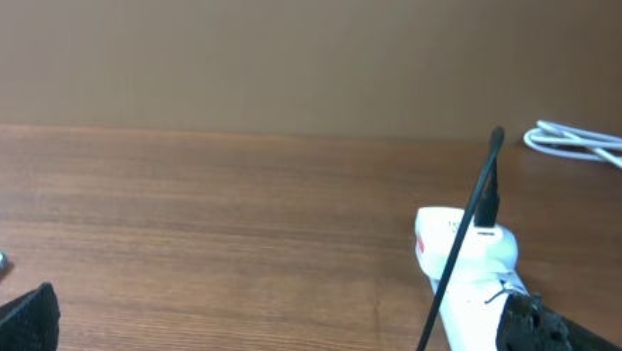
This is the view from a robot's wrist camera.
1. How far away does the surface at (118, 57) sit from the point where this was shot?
I'd estimate 58.7 centimeters.
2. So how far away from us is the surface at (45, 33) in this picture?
About 57.0 centimeters.
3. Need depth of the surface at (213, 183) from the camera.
It's 51.4 centimeters away.
